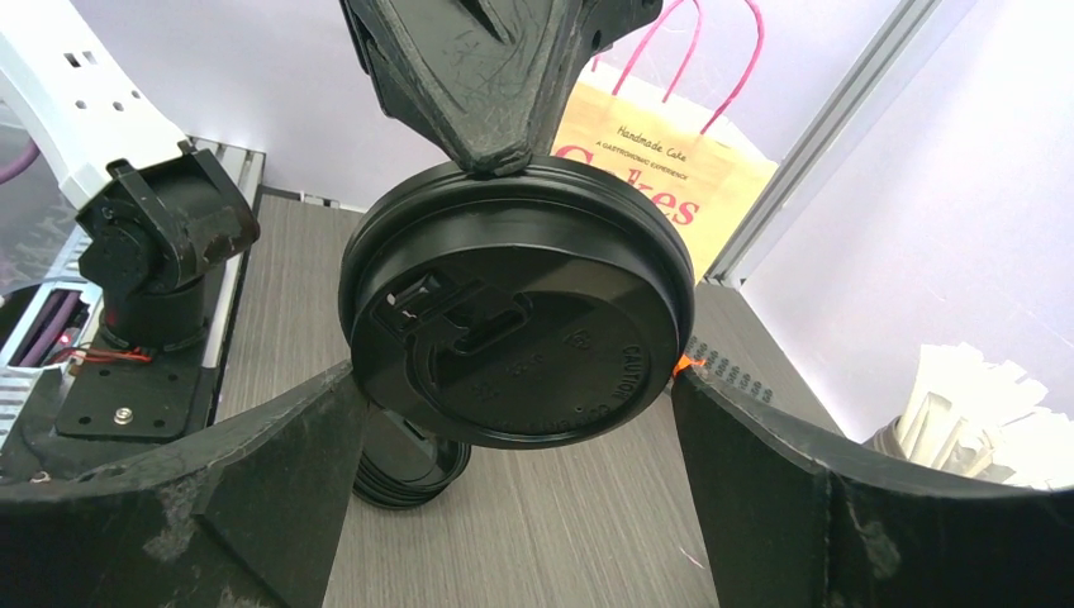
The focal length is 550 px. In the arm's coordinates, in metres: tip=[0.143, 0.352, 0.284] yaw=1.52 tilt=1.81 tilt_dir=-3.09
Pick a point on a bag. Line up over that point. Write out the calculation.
Bag: pixel (632, 132)
Spot straight below the gripper: (519, 377)
Error right in the picture ≈ 0.086 m
Error up in the picture ≈ 0.304 m
Picture right, in the arm's axes = (cos(yaw), sin(yaw)) = (cos(1.52), sin(1.52)) = (0.051, 0.999)
Picture up, in the arm's axes = (-sin(yaw), cos(yaw)) = (-0.999, 0.051)
Move = error right · picture right + error up · picture up = 0.086 · (0.051, 0.999) + 0.304 · (-0.999, 0.051) = (-0.299, 0.101) m
New position = tip + move = (0.143, 0.352) + (-0.299, 0.101) = (-0.156, 0.453) m
Distance to move = √((-0.299)² + 0.101²) = 0.316 m
Already lined up (within 0.02 m)? 0.316 ≥ 0.02, so no
